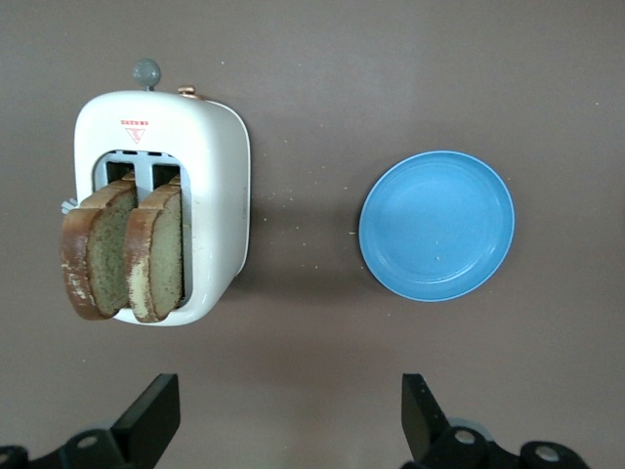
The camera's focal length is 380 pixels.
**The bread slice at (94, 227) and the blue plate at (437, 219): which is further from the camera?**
the blue plate

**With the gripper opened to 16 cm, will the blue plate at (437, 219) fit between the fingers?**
no

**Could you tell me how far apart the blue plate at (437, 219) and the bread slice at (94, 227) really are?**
39.3 cm

